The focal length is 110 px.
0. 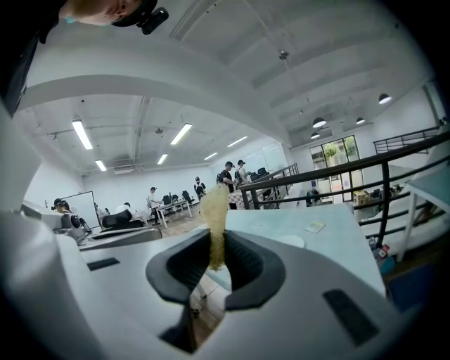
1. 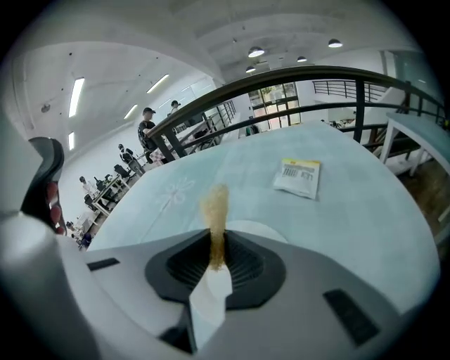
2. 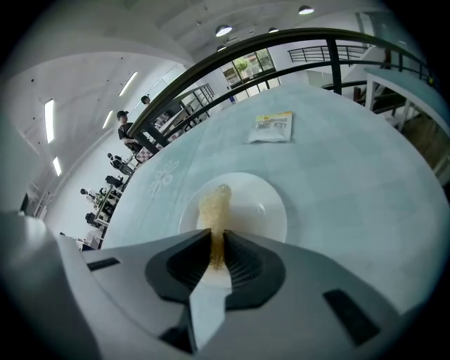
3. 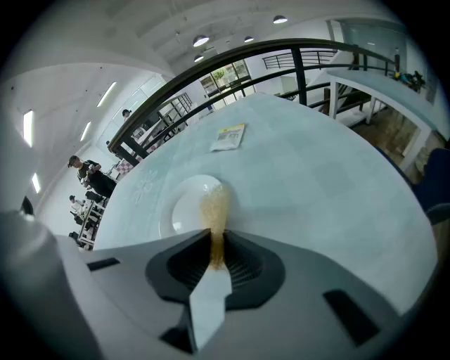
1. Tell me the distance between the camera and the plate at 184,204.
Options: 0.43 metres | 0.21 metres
0.21 metres
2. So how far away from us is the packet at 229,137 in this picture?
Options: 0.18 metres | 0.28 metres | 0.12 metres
0.28 metres
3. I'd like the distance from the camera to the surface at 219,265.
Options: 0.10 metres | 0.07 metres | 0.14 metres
0.10 metres
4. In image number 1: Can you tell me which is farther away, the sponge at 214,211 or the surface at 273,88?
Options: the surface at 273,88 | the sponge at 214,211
the surface at 273,88
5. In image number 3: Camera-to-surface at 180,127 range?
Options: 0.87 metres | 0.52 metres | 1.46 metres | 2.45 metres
2.45 metres
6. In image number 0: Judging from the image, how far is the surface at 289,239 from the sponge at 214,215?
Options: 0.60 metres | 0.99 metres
0.60 metres
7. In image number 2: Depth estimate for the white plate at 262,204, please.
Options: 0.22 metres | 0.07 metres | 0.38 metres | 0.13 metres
0.13 metres
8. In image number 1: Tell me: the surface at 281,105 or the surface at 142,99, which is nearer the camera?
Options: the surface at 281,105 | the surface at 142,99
the surface at 142,99
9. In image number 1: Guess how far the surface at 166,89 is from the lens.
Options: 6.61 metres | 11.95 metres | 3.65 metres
3.65 metres
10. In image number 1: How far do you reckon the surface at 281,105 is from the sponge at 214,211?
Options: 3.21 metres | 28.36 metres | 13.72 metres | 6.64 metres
6.64 metres
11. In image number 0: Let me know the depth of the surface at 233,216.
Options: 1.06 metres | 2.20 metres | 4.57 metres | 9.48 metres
1.06 metres
